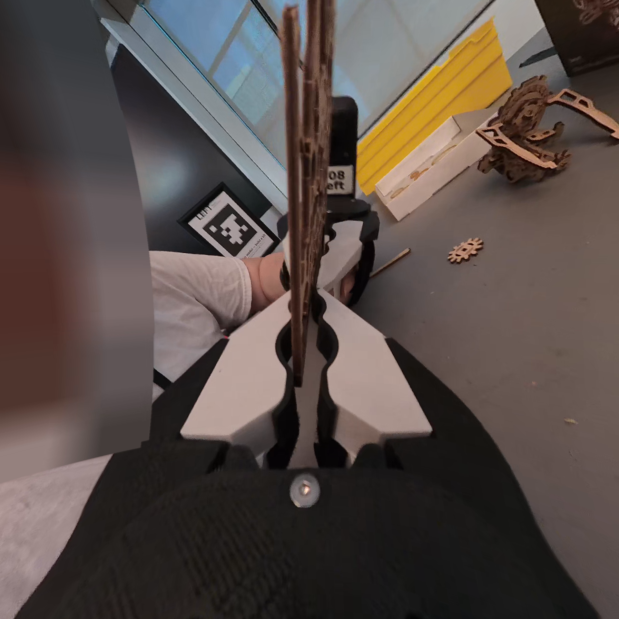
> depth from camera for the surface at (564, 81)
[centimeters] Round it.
The distance between the lens and the surface at (564, 81) is 32cm.
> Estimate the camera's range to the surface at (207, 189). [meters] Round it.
In this image, the depth of the surface at (207, 189) is roughly 1.51m.
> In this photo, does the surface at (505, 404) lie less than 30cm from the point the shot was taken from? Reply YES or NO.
YES
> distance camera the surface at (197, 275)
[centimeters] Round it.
The surface at (197, 275) lies at roughly 44cm from the camera.
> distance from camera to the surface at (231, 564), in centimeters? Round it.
The depth of the surface at (231, 564) is 4cm.
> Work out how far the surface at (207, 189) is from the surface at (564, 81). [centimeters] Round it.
The vector from the surface at (207, 189) to the surface at (564, 81) has a length of 156cm.
